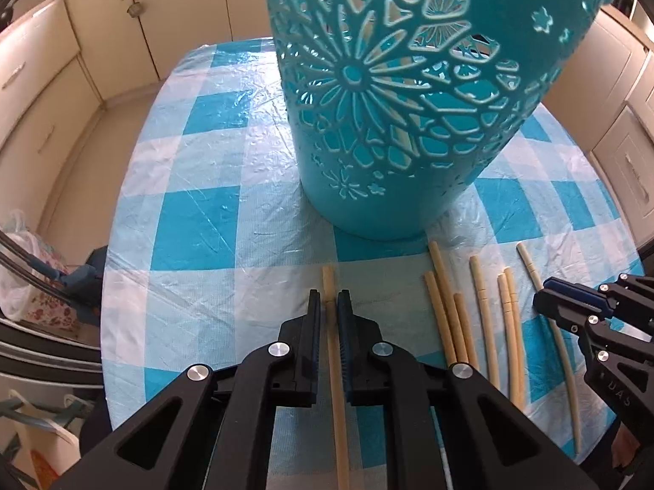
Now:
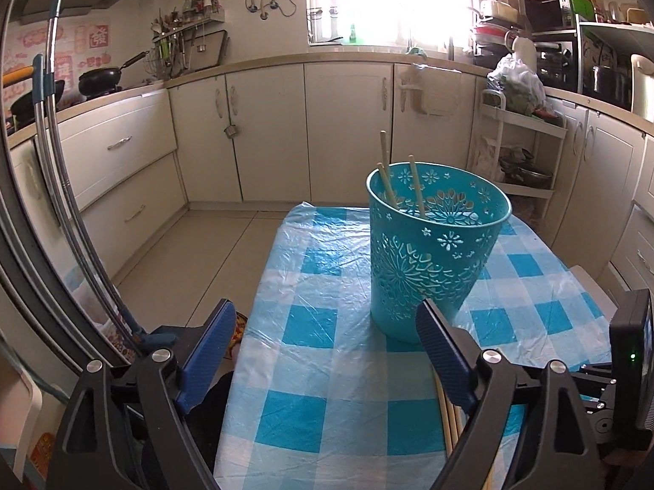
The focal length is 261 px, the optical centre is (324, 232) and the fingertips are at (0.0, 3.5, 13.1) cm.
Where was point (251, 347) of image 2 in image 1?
[112, 288]
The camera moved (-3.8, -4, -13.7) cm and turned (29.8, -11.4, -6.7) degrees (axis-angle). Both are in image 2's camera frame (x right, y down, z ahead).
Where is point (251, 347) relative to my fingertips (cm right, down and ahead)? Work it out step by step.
Match in image 1: (112, 288)
Lens distortion: too large to triangulate
Depth by eye: about 25.0 cm
Right of the camera: about -7.7 cm
Down from the camera: about 12.2 cm
From the fingertips = (right, down, depth) - fingertips = (-7.7, 12.2, 25.0) - (0.0, 3.5, 13.1) = (-7.7, 8.7, 11.9) cm
Would closing now pinch that exact spot? no
